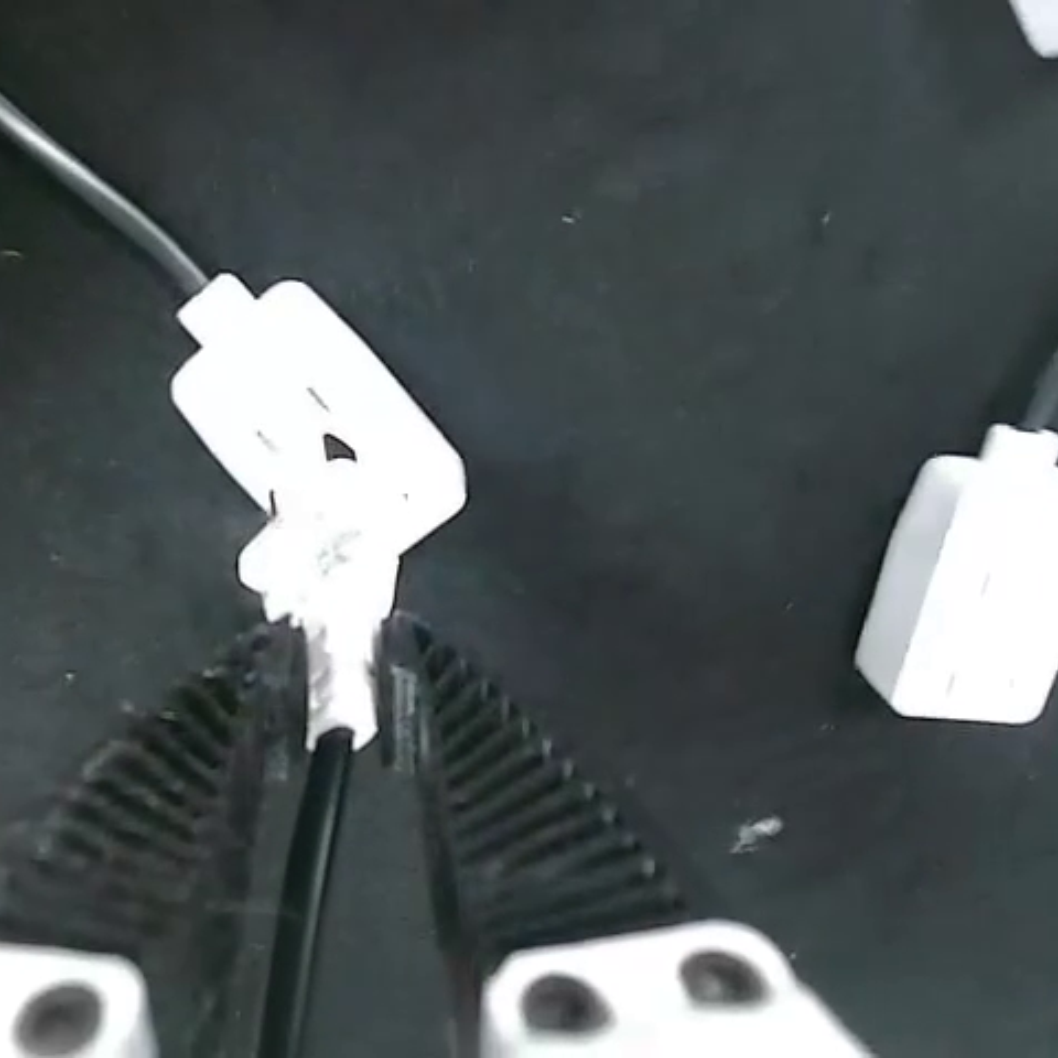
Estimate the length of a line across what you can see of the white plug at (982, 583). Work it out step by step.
Actual size: about 5.7 cm
Opposite edges: (933, 716), (1039, 433)
Size in the image = sqrt((1039 - 933)^2 + (716 - 433)^2) = 302 px
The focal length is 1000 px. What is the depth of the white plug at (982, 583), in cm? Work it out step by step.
Distance = focal length * actual size / size in the image = 1000 * 5.7 / 302 = 18.9 cm
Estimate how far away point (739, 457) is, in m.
0.192
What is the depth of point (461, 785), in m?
0.100
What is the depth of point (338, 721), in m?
0.129
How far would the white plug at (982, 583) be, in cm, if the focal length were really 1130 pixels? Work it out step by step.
Distance = focal length * actual size / size in the image = 1130 * 5.7 / 302 = 21.3 cm
